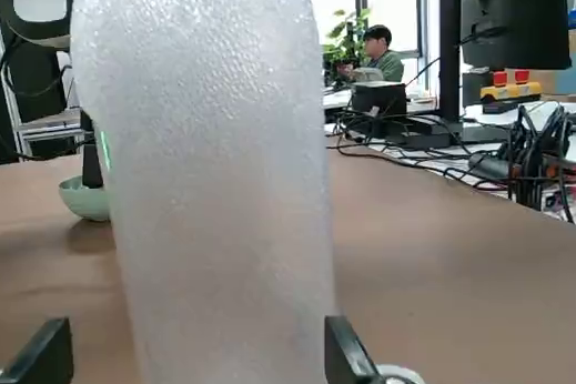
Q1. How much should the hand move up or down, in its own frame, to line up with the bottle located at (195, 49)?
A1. 0.092 meters up

